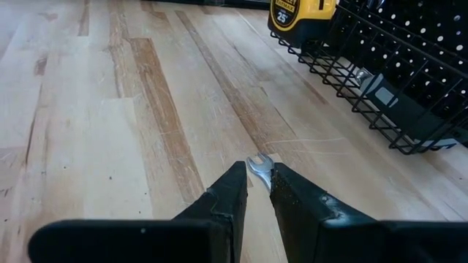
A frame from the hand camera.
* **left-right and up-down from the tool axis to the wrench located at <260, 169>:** 0.5 in right, then 2.3 in down.
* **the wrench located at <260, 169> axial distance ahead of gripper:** 4.2 in.
